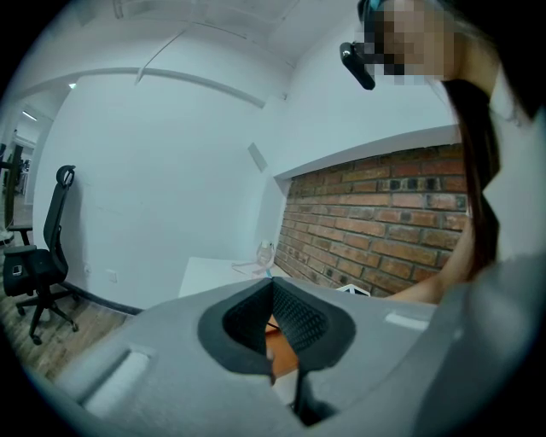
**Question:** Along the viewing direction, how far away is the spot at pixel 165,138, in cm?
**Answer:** roughly 69.9 cm

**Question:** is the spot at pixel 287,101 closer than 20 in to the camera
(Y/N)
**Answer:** N

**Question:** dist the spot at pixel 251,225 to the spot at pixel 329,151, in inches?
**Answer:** roughly 29.3 in

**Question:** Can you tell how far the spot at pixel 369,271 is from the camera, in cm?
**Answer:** roughly 39.9 cm

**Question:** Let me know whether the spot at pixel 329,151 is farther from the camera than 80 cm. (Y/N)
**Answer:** N

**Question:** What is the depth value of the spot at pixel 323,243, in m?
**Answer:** roughly 0.629 m

